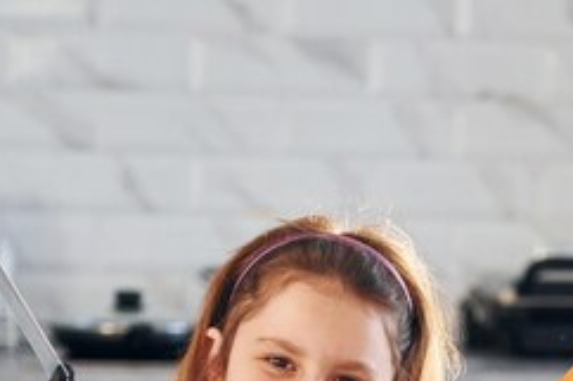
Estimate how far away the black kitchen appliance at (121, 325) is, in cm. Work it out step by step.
Opposite edges: (50, 327), (192, 331)
Physical size ≈ 23.2 cm
Size in the image = √((192 − 50)² + (331 − 327)²) = 142 px
Focal length ≈ 2440 px
Distance = focal length × physical size / size in the image = 2440 × 23.2 / 142 = 398.6 cm
